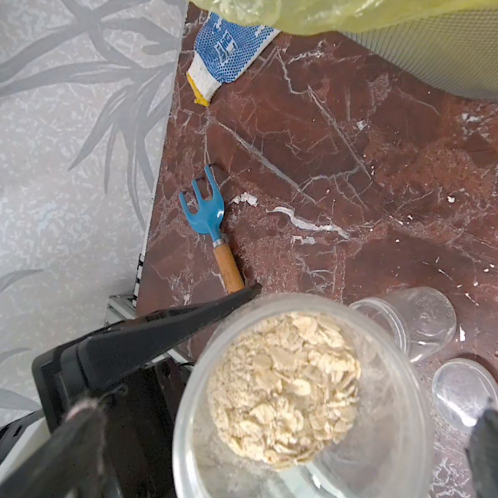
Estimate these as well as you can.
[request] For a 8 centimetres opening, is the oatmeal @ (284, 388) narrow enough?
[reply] Yes
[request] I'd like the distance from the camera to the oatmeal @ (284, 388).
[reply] 15.5 centimetres
